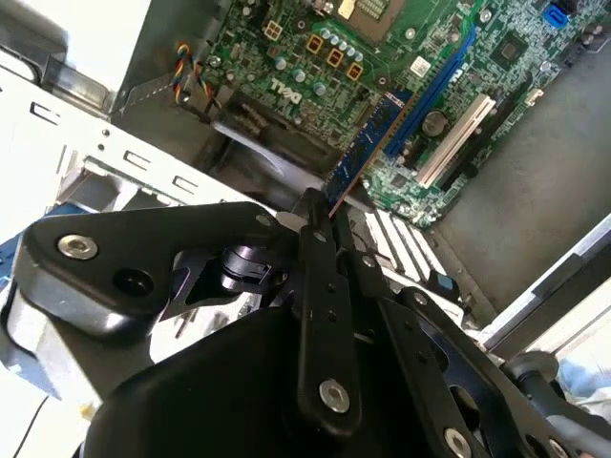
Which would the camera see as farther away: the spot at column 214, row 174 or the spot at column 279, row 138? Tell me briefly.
Probably the spot at column 279, row 138.
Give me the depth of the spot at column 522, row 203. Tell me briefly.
The depth is 28.1 cm.
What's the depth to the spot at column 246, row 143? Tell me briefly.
Approximately 17.4 cm.
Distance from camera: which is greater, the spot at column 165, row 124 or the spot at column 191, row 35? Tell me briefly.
Looks like the spot at column 191, row 35.
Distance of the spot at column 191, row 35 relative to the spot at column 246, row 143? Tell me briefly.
Around 12.2 cm.
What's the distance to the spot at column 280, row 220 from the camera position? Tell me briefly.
Maybe 12.7 cm.
